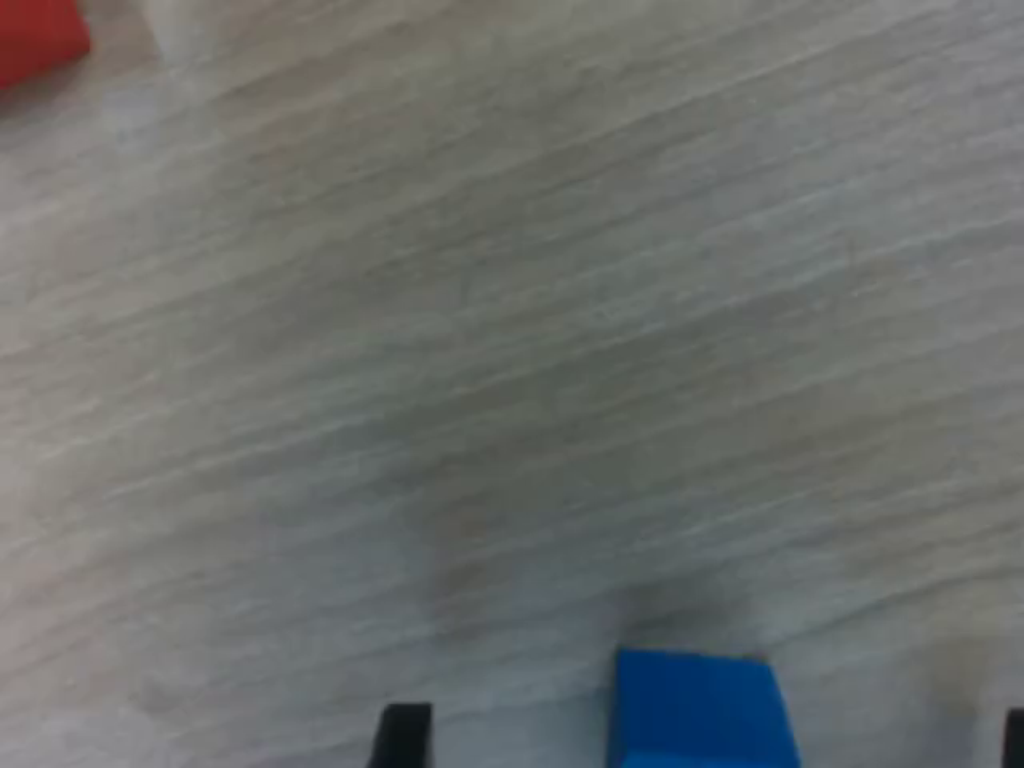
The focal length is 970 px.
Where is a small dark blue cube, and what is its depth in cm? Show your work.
Pixel: (692, 711)
Edge pixels: (615, 708), (784, 708)
Size in pixels = 784 - 615 = 169 px
Physical size: about 2.5 cm
Distance = focal length * physical size / size in pixels = 970 * 2.5 / 169 = 14.3 cm
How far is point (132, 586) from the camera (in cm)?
16.7
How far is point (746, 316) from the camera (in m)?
0.144
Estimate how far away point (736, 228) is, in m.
0.141
